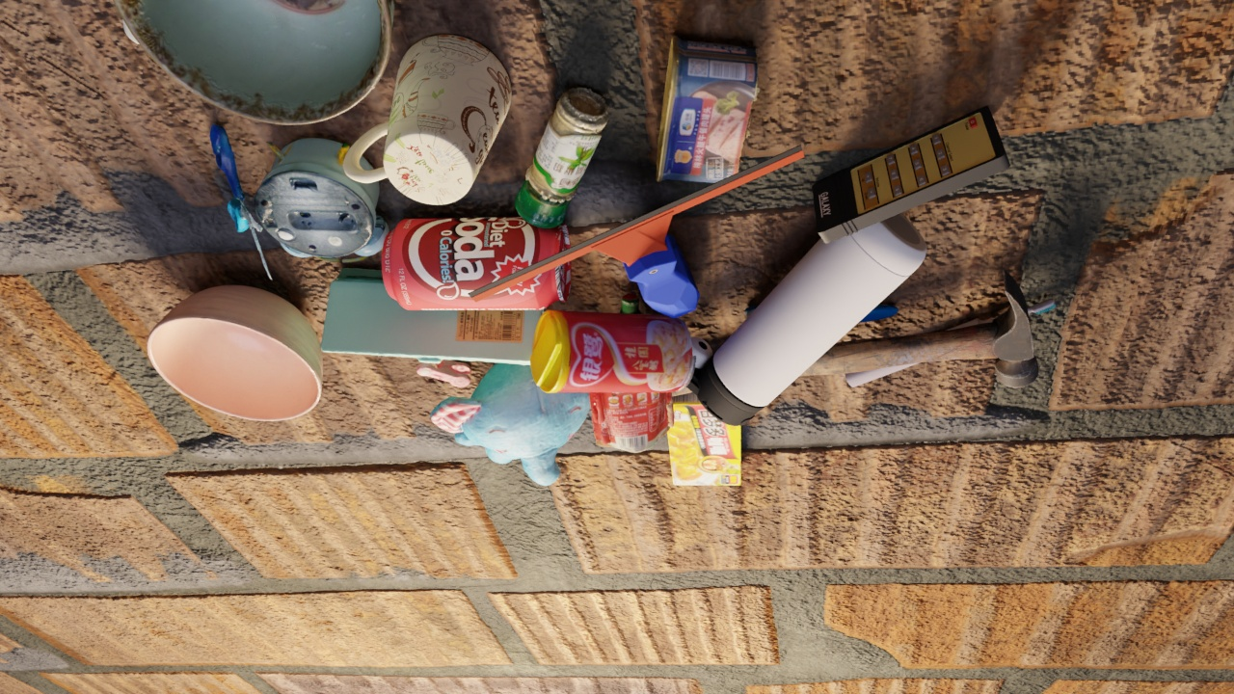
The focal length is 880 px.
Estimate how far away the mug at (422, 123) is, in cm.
60.9
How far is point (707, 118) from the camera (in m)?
0.580
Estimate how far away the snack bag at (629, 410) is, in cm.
80.9
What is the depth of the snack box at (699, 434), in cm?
92.2
